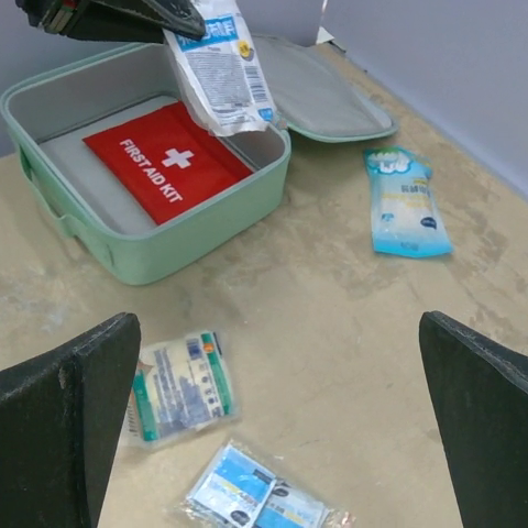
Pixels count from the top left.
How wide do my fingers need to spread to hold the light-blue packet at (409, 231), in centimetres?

7.8 cm

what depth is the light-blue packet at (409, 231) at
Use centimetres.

55.6 cm

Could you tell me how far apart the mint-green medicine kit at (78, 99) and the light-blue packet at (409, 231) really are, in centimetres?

41.7 cm

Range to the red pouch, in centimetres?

54.2 cm

